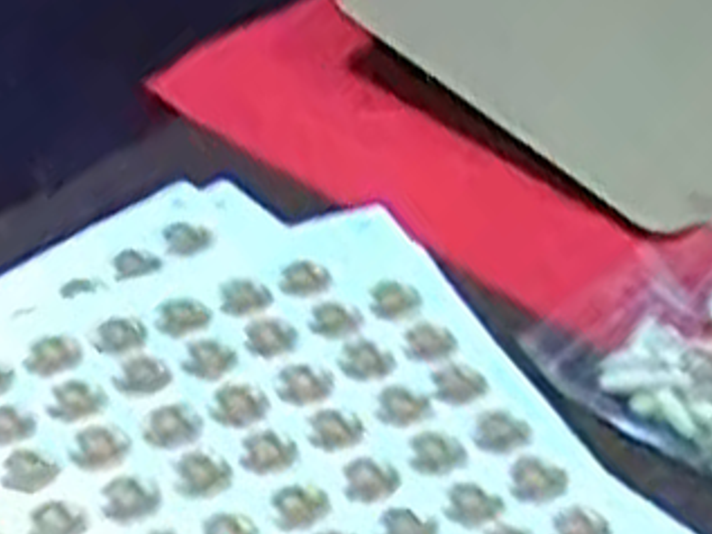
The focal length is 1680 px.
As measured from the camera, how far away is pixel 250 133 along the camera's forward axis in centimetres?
102.9

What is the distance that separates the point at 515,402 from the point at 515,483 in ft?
0.167

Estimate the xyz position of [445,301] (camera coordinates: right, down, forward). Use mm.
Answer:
(49, 19, 914)

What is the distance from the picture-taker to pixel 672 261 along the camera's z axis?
0.895 meters

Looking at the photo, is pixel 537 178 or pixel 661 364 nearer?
pixel 661 364

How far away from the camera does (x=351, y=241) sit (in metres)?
0.955

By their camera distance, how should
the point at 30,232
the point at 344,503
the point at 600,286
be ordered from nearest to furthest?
the point at 344,503, the point at 600,286, the point at 30,232

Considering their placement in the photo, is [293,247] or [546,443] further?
[293,247]

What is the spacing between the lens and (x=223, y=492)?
81.5 centimetres

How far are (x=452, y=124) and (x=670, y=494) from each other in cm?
28.5

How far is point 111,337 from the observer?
0.882 metres

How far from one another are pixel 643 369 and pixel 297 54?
0.318m

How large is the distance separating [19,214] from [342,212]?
0.191 meters

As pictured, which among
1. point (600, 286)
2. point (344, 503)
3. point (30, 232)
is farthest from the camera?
point (30, 232)

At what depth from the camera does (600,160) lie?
42.40 inches

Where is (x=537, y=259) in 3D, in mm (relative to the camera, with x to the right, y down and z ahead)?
(99, -4, 923)

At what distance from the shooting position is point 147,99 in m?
1.034

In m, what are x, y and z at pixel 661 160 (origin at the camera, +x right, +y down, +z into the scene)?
(0.189, -0.066, 1.048)

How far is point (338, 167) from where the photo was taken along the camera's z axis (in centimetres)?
100.6

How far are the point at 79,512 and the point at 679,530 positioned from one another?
28.4cm

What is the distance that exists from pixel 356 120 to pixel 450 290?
0.153 metres

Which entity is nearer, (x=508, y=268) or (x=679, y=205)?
(x=508, y=268)

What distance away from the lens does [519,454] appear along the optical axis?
83.4 centimetres
